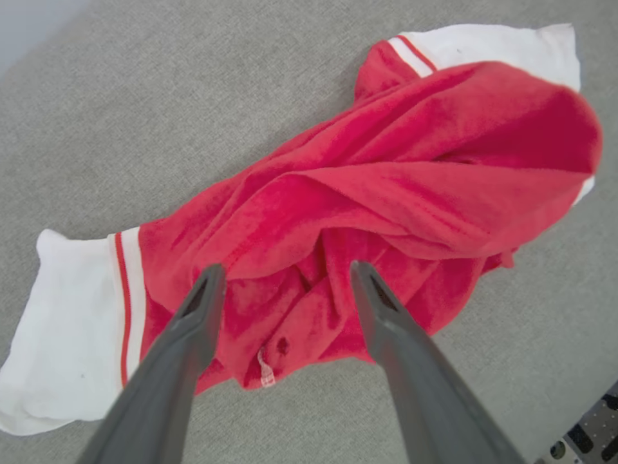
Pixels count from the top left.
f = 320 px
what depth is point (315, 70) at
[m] roughly 0.207m
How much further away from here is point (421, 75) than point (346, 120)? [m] roughly 0.031m
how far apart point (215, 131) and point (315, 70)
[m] roughly 0.078m
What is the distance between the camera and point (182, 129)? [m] roughly 0.203m
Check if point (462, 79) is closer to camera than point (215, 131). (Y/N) Y
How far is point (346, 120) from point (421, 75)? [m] roughly 0.071m
